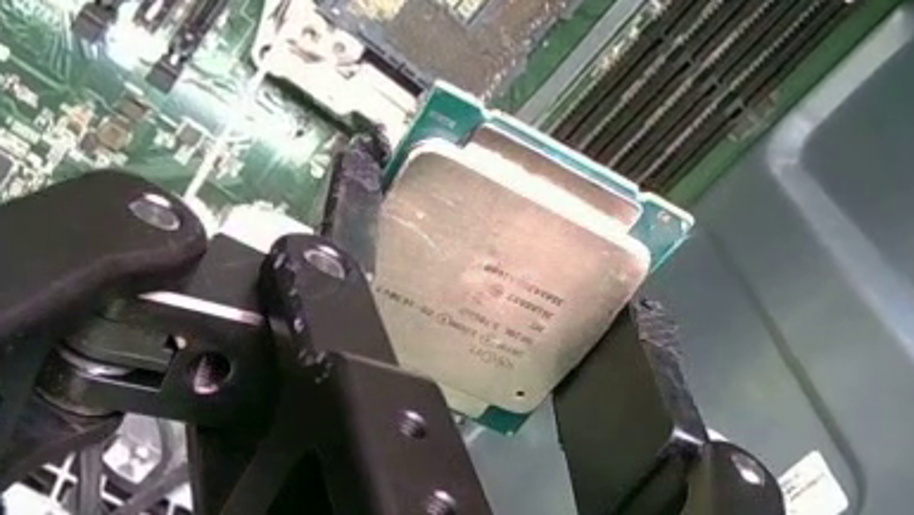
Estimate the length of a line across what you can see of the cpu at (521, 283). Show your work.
Actual span ≈ 4.2 cm
Edges: (380, 206), (604, 329)
Apparent span = sqrt((604 - 380)^2 + (329 - 206)^2) = 256 px
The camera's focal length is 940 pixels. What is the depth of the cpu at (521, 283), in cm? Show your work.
Depth = focal length * actual span / apparent span = 940 * 4.2 / 256 = 15.4 cm
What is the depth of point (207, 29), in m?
0.238
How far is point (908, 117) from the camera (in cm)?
22.5
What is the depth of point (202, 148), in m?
0.257
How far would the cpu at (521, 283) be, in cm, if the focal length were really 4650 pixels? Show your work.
Depth = focal length * actual span / apparent span = 4650 * 4.2 / 256 = 76.3 cm
